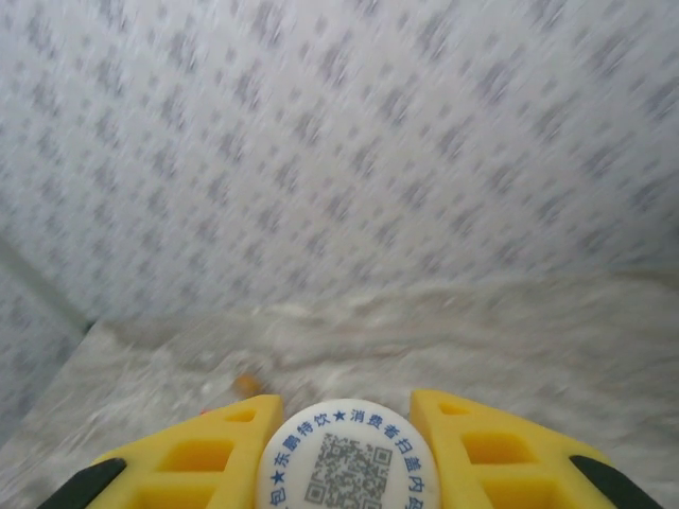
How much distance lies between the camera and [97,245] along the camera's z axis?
0.753m

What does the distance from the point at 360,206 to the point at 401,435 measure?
0.550 meters

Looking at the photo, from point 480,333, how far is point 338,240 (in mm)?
252

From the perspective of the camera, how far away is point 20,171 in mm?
663

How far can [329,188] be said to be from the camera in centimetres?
59.7

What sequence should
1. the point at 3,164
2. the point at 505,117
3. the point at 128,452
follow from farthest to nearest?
1. the point at 3,164
2. the point at 505,117
3. the point at 128,452

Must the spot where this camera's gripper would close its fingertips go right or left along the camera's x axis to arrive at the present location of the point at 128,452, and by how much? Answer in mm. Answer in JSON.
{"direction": "left", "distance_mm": 35}

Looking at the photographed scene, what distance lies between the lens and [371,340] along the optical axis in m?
0.624

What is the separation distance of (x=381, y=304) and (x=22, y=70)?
0.601 m

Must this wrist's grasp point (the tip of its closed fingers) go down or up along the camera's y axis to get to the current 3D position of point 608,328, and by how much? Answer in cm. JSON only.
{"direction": "down", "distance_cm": 5.8}

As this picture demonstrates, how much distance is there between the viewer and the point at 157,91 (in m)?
0.537

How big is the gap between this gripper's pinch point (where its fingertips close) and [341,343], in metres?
0.554

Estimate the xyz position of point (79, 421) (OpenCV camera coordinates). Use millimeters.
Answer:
(-435, 277, 681)

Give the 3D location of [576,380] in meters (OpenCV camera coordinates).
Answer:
(0.278, 0.148, 0.485)

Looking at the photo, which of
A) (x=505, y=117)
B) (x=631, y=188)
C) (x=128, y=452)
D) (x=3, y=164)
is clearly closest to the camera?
(x=128, y=452)

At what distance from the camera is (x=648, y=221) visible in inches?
21.93

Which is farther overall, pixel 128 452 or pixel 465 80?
pixel 465 80

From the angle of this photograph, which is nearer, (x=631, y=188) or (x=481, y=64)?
(x=481, y=64)

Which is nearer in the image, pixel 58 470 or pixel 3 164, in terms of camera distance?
pixel 58 470

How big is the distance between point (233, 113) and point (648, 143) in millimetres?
514

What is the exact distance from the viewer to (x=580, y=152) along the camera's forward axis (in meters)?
0.508

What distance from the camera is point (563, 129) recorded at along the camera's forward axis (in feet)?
1.621

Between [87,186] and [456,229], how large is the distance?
0.586 meters

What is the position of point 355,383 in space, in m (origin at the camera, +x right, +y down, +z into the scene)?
(0.021, 0.179, 0.576)

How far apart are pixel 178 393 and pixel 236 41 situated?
1.720ft

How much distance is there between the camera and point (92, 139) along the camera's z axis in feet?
1.974

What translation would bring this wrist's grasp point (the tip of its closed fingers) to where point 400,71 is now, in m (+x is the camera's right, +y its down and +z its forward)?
(0.068, -0.248, 0.384)
